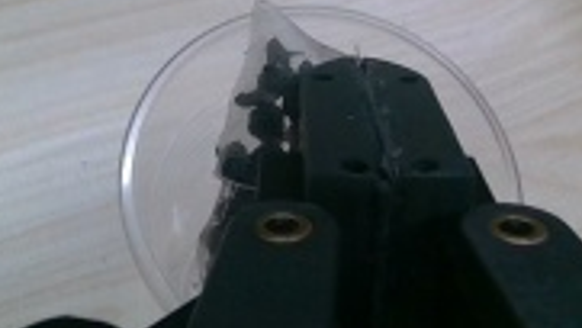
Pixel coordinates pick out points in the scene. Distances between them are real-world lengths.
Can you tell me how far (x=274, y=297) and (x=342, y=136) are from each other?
0.105 feet

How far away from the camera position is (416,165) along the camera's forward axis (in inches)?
3.39

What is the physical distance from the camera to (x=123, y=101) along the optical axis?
0.750 ft

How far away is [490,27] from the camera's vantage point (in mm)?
255

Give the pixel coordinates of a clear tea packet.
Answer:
(262, 120)

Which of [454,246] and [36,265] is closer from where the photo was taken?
[454,246]

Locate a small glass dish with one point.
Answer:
(181, 123)

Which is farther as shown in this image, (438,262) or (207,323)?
(438,262)

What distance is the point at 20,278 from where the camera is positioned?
20.4 cm

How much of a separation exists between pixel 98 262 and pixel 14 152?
0.045m

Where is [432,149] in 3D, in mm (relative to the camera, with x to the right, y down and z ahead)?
(18, -2, 89)

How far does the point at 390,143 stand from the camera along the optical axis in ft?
0.295

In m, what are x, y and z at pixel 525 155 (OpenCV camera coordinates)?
(0.079, -0.003, 0.235)

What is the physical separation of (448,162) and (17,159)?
16.7 cm

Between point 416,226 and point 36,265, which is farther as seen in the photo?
point 36,265

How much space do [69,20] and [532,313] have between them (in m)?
0.210

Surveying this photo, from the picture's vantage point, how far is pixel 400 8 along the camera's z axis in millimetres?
255

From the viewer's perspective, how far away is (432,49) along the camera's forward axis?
245mm

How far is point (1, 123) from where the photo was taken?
0.725 feet
